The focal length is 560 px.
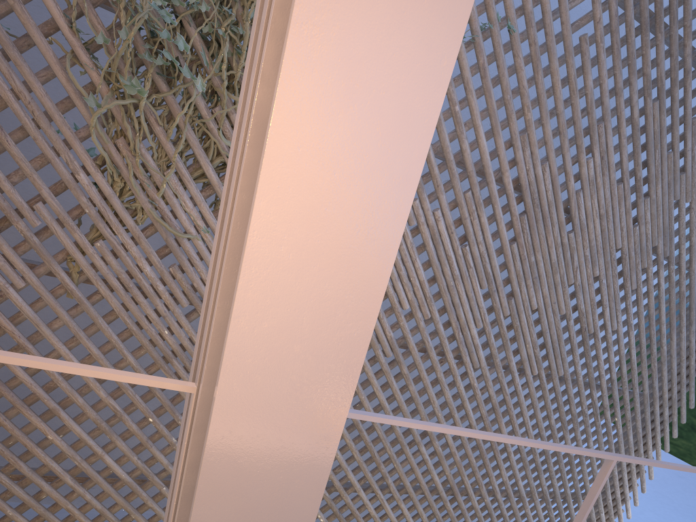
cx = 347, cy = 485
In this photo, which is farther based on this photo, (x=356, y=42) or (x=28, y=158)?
(x=28, y=158)

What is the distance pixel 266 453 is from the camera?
0.62 meters

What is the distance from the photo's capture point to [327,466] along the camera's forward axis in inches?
25.7

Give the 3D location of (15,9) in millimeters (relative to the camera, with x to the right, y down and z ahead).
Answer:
(-870, -1248, 1466)

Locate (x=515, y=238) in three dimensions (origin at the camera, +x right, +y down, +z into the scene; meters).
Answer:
(0.76, -1.12, 2.54)

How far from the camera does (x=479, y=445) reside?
10.1ft

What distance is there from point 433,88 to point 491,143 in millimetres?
3604

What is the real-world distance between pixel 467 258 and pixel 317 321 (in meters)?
2.14

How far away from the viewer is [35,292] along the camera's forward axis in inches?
119

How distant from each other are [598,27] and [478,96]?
22.0 inches

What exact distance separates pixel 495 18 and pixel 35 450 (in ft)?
7.48

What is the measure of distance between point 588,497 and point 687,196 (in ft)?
8.92

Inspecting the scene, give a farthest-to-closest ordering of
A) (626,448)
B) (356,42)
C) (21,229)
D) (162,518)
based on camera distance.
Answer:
1. (626,448)
2. (162,518)
3. (21,229)
4. (356,42)

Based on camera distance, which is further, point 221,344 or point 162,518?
point 162,518

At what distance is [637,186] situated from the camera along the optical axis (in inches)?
106

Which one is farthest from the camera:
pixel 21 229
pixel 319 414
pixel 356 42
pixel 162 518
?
pixel 162 518

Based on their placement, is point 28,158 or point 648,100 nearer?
point 648,100

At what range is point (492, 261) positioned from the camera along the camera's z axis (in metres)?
2.52

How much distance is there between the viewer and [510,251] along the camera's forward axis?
8.32ft

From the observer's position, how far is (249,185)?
21.9 inches

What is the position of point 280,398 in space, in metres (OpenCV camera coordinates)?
(-0.07, -0.09, 0.59)

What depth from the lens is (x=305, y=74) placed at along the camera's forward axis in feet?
1.51

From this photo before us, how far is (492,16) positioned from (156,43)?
1.22 meters
